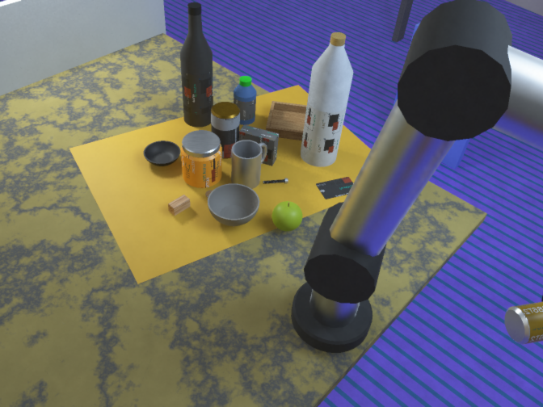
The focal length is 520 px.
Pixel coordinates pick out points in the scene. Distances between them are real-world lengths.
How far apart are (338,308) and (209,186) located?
17.61 inches

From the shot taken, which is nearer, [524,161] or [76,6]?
[76,6]

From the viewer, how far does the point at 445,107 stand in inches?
20.85

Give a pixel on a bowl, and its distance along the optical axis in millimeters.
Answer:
(162, 153), 1225 millimeters

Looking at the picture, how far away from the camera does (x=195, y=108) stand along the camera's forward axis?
4.177 feet

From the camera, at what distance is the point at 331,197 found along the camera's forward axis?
3.804 ft

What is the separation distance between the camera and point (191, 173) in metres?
1.121

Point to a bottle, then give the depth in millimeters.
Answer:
(196,72), 1203 millimeters

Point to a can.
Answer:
[225,125]

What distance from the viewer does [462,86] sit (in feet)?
1.669

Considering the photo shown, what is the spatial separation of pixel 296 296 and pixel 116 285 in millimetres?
332

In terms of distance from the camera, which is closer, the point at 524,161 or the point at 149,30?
the point at 149,30

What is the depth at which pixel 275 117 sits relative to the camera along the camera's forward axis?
136.1cm

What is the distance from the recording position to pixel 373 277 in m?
0.737

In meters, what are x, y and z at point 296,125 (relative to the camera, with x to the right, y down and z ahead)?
(0.066, -0.202, 1.342)

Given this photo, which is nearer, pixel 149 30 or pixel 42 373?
pixel 42 373

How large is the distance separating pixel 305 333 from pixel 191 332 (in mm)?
195

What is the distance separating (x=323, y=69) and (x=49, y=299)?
693mm

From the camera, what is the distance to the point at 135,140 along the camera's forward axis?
1257mm

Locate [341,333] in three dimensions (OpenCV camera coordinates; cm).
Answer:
(11.7, 22.0, 87.2)
